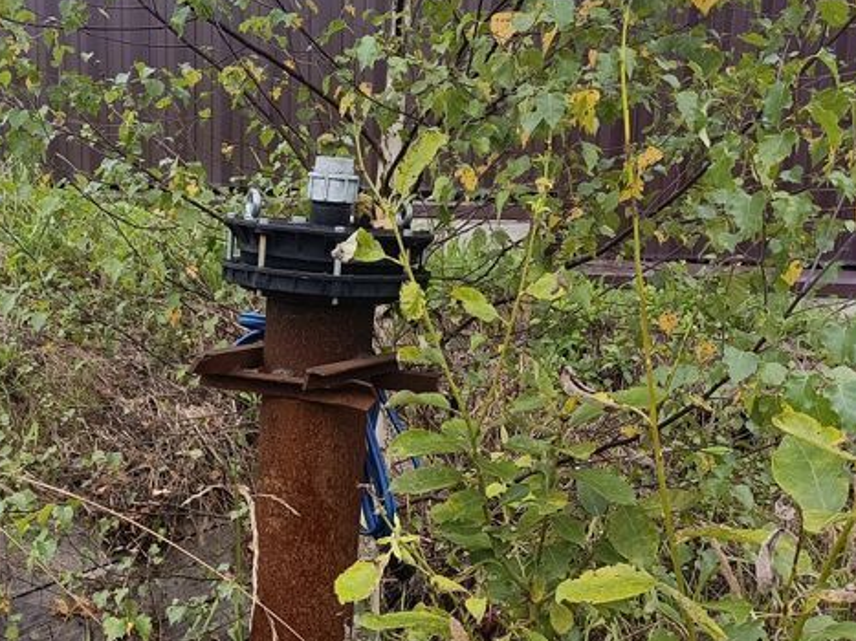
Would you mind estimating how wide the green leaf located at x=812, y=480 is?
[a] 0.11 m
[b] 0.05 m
b
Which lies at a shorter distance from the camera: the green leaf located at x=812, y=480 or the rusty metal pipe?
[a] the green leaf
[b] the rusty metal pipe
a
